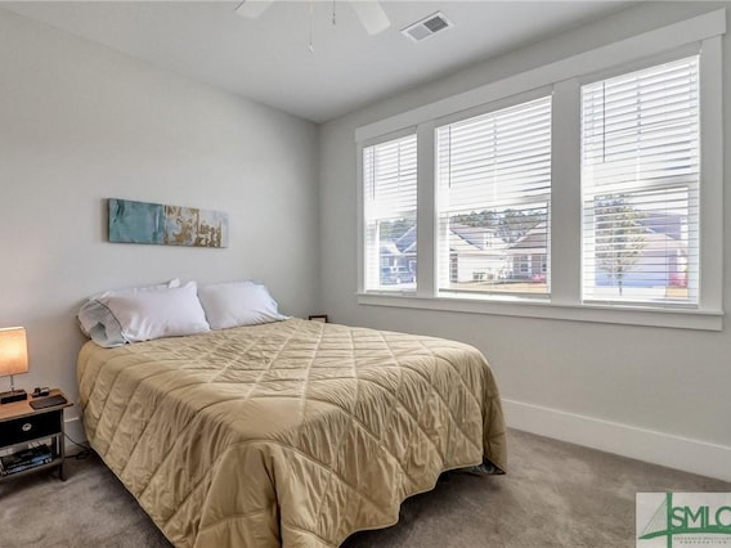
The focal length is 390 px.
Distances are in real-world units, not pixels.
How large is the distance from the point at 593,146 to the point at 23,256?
3.71 m

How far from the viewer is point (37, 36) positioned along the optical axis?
8.01 ft

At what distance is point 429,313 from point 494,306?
600 mm

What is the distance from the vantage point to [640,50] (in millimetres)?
2389

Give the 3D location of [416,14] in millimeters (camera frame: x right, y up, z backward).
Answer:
(320, 1641, -2473)

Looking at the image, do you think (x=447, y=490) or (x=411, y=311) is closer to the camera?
(x=447, y=490)

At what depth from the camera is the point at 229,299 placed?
305cm

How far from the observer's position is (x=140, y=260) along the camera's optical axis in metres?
2.92

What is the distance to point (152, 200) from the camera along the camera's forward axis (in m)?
2.98

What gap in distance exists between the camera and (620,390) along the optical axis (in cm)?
250

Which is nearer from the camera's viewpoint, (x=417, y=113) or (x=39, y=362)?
(x=39, y=362)

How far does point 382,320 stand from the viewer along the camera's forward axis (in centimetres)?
377

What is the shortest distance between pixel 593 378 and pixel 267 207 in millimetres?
3055

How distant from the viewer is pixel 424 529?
5.62 feet

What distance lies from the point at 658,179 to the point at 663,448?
62.8 inches

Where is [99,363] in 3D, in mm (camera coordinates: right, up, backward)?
(-1514, -509, -2184)

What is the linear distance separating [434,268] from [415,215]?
1.78 feet

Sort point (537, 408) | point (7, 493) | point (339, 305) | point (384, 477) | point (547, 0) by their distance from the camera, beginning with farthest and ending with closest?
point (339, 305), point (537, 408), point (547, 0), point (7, 493), point (384, 477)

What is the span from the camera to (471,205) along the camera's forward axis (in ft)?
10.4

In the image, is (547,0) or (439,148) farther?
(439,148)

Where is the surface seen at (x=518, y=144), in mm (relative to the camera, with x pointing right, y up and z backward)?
(1126, 958, -2910)

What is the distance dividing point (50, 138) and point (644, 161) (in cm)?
375

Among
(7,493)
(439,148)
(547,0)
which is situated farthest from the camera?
(439,148)
